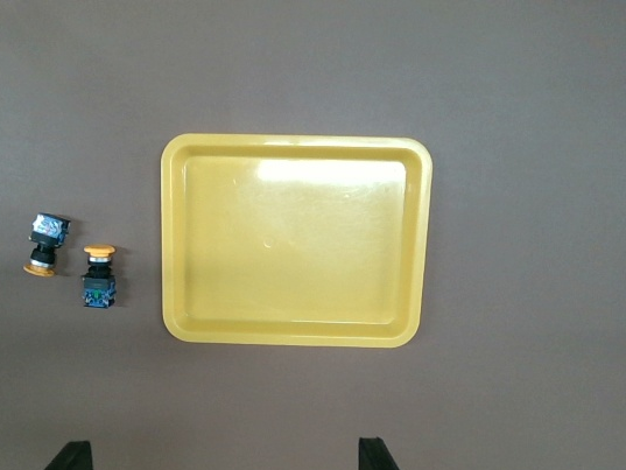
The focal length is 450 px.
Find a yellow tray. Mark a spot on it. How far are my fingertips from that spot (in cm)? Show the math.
Where the fingertips would meet: at (225, 446), depth ≈ 16.4 cm
Yellow tray: at (295, 233), depth ≈ 59.4 cm
Ahead = object depth - fingertip depth = 59.4 - 16.4 = 43.0 cm
Right of the fingertips ≈ 6.3 cm
Down from the fingertips ≈ -12.3 cm
Distance = √(ahead² + right² + down²) = √(43.0² + 6.3² + (-12.3)²) = 45.2 cm
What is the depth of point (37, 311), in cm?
62.9
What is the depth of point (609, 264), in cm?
58.1
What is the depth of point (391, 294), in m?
0.60
